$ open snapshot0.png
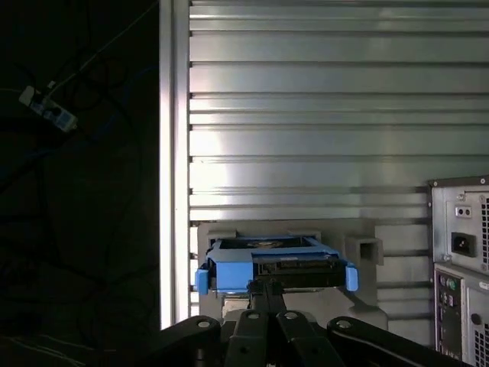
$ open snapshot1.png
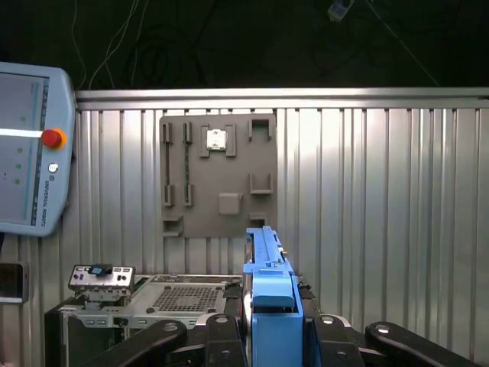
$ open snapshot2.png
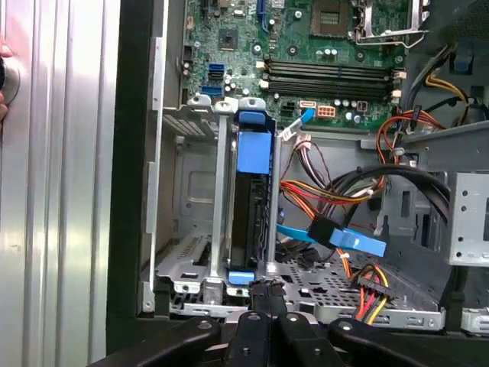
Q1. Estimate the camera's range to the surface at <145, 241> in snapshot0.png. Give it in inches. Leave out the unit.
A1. 46.7

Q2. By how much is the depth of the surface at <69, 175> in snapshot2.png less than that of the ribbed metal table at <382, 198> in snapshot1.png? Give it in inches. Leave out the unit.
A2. 7.2

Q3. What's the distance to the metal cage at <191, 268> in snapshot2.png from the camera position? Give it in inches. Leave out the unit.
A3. 9.0

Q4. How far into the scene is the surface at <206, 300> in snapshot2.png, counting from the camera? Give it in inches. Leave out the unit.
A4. 7.8

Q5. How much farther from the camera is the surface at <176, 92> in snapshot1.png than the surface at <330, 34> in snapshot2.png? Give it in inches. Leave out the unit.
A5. 8.4

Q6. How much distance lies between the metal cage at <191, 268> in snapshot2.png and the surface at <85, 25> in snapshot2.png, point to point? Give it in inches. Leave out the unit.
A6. 12.3

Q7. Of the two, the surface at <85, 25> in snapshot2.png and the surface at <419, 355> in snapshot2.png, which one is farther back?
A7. surface at <85, 25> in snapshot2.png

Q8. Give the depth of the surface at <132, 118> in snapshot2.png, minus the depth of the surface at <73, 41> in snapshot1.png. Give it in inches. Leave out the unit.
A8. -48.1

